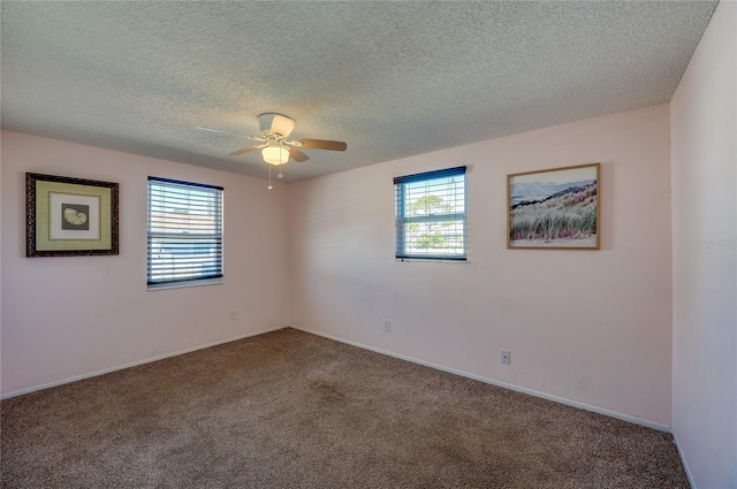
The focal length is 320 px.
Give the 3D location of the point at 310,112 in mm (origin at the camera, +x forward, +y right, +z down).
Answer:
(2350, -424, -966)

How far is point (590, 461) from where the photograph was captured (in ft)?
6.39

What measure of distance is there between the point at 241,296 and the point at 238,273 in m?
0.32

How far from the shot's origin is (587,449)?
2.06 metres

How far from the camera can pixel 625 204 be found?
2387 millimetres

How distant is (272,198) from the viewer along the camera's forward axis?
4.85 metres

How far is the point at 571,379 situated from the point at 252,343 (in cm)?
356

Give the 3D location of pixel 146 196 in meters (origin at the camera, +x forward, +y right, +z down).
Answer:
(3.60, -2.48, -0.54)

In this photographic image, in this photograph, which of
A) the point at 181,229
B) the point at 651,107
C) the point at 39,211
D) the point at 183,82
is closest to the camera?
the point at 183,82

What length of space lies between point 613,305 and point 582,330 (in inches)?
11.8

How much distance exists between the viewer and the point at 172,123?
2605 millimetres

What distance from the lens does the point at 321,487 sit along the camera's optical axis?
176cm

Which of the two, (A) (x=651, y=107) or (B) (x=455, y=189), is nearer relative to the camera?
(A) (x=651, y=107)

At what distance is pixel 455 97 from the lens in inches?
85.3

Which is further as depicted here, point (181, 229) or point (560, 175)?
point (181, 229)

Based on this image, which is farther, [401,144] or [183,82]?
[401,144]

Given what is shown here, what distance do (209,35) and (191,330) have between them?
3503mm

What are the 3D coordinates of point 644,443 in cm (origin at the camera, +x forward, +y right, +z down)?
(210, 180, 130)

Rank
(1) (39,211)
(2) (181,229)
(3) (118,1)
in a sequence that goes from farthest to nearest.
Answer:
(2) (181,229)
(1) (39,211)
(3) (118,1)

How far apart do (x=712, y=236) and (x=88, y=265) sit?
15.5 feet

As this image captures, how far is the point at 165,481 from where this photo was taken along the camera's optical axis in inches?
70.7

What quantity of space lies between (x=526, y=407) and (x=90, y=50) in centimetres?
364

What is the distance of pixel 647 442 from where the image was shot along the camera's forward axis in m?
2.11
